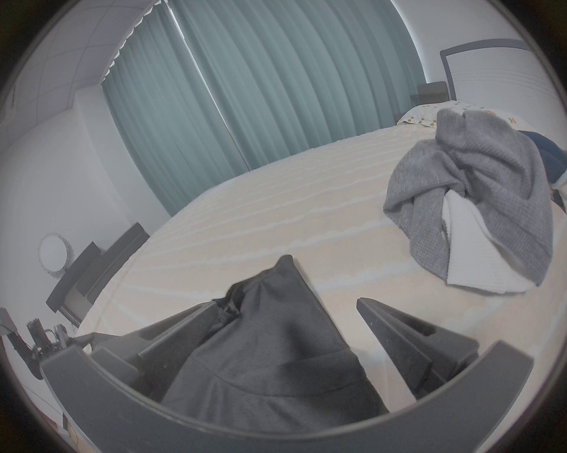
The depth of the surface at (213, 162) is 141 centimetres.
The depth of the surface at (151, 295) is 26 centimetres.
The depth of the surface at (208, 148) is 132 centimetres.
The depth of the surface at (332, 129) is 104 centimetres.
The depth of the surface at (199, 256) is 32 centimetres.
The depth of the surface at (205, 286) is 23 centimetres.
